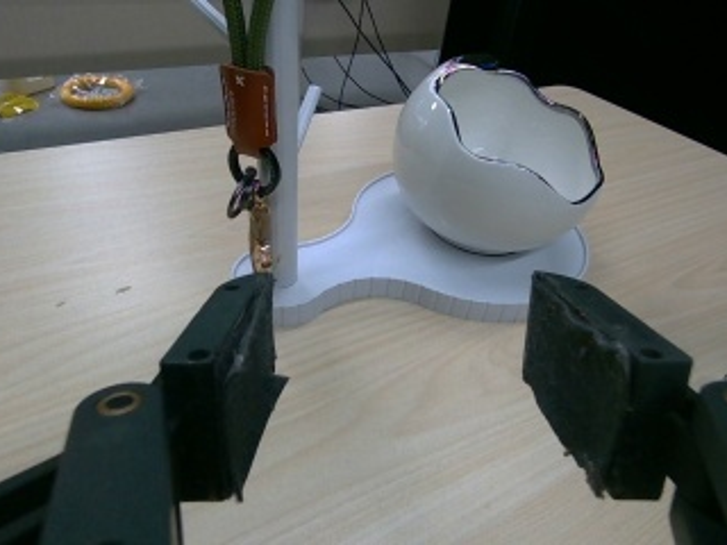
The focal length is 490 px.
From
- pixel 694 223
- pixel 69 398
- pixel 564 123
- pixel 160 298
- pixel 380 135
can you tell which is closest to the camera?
pixel 69 398

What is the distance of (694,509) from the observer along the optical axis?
6.4cm

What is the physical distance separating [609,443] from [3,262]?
336 mm

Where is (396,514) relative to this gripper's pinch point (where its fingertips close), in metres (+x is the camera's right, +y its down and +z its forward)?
(0.004, 0.093, 0.090)

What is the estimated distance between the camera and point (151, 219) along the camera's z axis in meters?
0.34

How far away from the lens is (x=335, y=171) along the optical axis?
1.387 feet

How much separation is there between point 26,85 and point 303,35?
1259 millimetres

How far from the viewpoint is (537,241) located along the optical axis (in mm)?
294

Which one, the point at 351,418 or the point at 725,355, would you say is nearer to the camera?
the point at 351,418

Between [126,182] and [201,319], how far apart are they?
341 millimetres

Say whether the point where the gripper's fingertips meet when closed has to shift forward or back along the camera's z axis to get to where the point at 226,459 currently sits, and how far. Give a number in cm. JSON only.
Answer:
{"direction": "back", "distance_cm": 4.0}

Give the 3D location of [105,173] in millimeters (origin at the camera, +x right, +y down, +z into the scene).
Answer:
(-202, -78, 381)

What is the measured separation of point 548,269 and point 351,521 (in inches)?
8.05

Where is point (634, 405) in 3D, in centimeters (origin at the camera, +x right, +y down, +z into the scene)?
(3.8, 1.9, 7.0)

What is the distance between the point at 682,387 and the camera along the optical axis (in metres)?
0.07

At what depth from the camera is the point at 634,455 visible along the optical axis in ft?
0.24

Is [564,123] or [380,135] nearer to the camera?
[564,123]

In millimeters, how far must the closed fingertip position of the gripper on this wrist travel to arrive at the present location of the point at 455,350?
174

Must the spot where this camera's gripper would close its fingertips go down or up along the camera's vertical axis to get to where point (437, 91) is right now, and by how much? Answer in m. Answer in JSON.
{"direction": "up", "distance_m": 0.111}

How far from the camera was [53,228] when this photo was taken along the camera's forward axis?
1.059 ft

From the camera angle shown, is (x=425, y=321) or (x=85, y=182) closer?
(x=425, y=321)

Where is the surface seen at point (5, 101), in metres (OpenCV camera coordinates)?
(-1.376, -0.661, 1.860)

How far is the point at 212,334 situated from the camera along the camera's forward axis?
76 mm

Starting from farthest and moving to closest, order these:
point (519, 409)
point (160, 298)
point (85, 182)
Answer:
point (85, 182)
point (160, 298)
point (519, 409)

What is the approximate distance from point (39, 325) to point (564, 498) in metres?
0.27

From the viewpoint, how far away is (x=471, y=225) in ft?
0.94

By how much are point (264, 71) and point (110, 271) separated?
0.568ft
